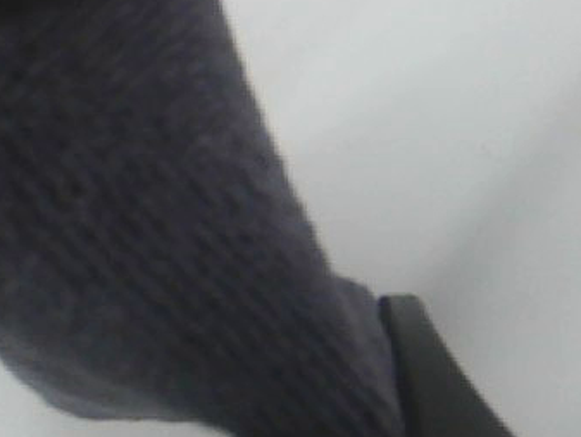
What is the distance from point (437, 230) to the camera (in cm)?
37.6

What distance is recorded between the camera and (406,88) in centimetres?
40.7

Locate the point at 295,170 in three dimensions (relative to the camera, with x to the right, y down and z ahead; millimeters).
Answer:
(2, -22, 388)

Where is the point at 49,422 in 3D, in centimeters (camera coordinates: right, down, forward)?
(-8.8, 7.4, 33.9)

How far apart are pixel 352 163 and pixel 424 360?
294 mm

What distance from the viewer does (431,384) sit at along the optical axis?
0.305 feet

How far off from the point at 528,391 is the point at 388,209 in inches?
3.74

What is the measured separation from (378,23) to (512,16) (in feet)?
0.23

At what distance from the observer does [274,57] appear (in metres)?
0.41

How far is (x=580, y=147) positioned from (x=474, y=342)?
11.1cm

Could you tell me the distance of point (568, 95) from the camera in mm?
408

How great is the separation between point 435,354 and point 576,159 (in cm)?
31.8

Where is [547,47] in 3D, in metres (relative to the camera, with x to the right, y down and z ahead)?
(0.129, -0.086, 0.421)

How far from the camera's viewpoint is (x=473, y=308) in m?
0.36

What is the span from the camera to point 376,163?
390mm

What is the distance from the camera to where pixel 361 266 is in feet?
1.21

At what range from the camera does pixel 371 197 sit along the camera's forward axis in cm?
38.2

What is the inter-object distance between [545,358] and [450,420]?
283mm
